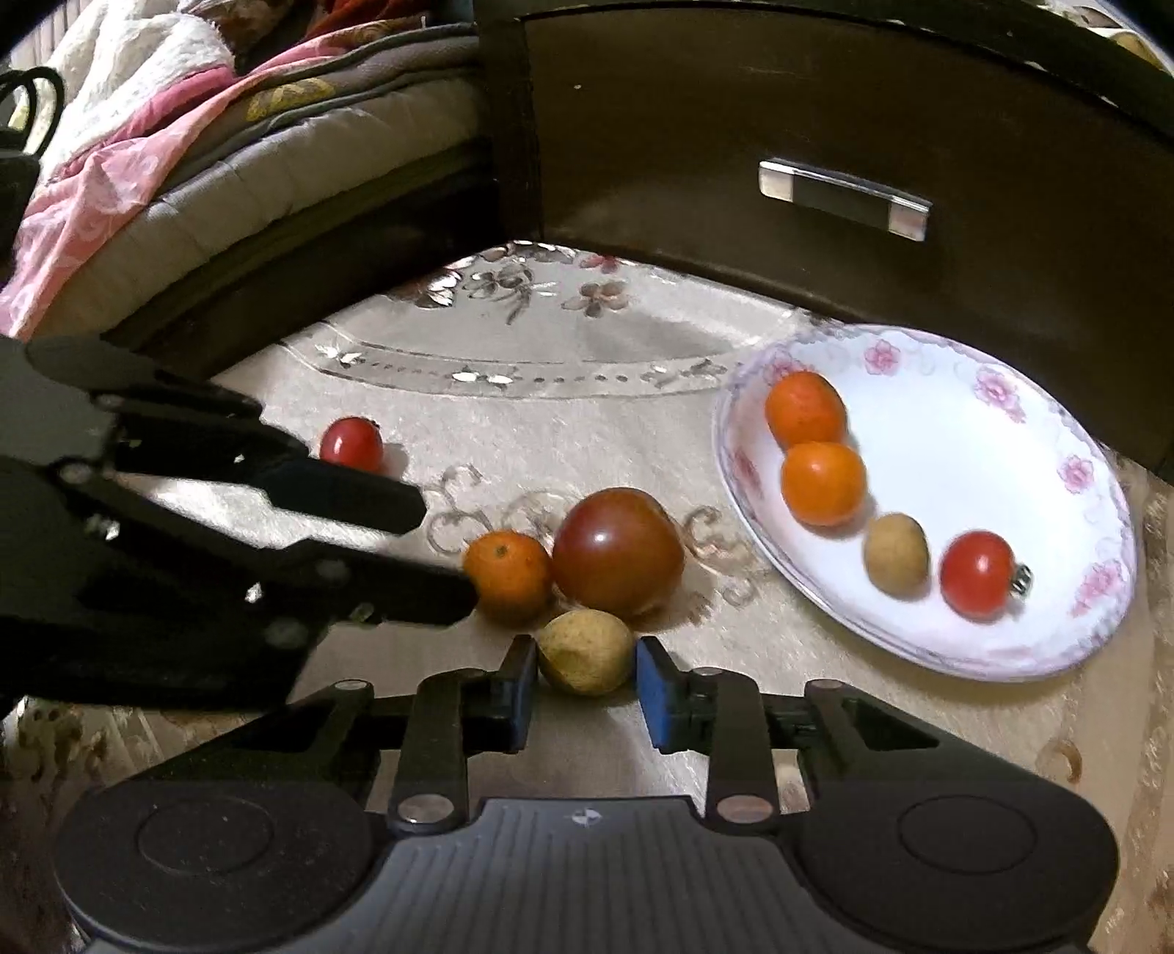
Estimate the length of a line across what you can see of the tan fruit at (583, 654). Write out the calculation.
Physical size: about 2.3 cm
Opposite edges: (581, 696), (587, 608)
Size in the image = sqrt((587 - 581)^2 + (696 - 608)^2) = 88 px
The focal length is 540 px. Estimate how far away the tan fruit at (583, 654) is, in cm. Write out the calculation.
Depth = focal length * physical size / size in the image = 540 * 2.3 / 88 = 14.1 cm
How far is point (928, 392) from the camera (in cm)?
22.0
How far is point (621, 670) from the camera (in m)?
0.135
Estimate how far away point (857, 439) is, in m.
0.214
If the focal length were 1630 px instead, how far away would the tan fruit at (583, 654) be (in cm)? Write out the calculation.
Depth = focal length * physical size / size in the image = 1630 * 2.3 / 88 = 42.6 cm
